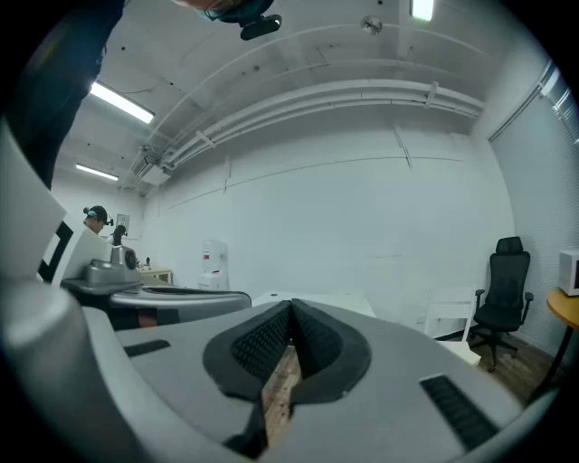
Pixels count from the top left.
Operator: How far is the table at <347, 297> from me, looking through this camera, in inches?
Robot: 39.3 inches
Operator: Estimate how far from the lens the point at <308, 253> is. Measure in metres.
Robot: 1.441 metres
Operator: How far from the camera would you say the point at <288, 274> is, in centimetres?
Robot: 148.8 centimetres
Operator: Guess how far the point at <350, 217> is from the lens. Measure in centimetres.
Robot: 133.4 centimetres
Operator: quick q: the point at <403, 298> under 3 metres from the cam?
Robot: Yes
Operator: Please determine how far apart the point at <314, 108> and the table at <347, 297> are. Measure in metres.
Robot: 1.968 metres
